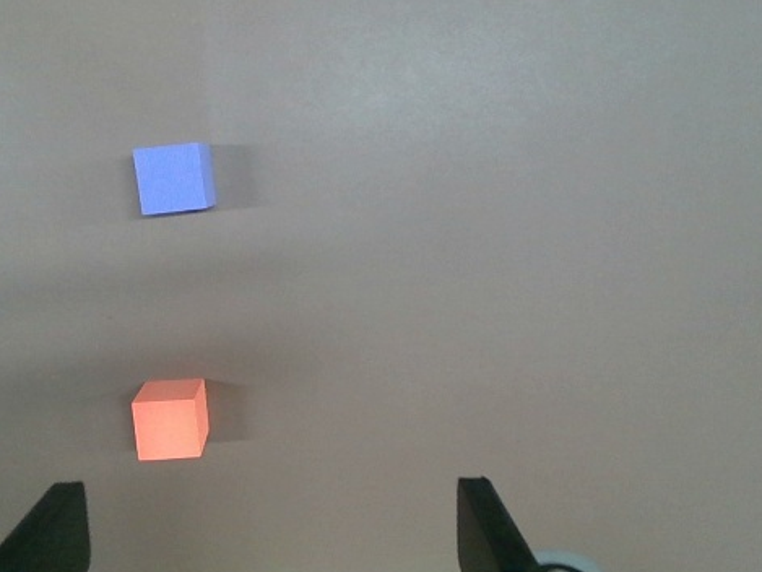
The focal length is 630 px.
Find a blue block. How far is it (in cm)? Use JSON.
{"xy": [174, 173], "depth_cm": 56.8}
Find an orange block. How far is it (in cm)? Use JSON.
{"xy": [171, 413], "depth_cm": 60.8}
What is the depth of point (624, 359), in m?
0.659
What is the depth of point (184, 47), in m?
0.607
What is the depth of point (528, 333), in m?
0.654
